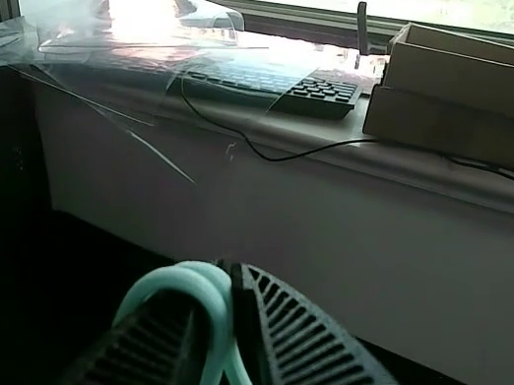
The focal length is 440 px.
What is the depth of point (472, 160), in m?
0.42
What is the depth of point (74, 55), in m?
0.52
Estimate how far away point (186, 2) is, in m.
0.68
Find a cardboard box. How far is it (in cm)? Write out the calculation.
Location: (401, 115)
Edges: (462, 156), (470, 107)
Apparent span = √((470 − 462)² + (156 − 107)²) = 50 px
Physical span ≈ 4.6 cm
Distance = focal length × physical span / apparent span = 440 × 4.6 / 50 = 40.5 cm
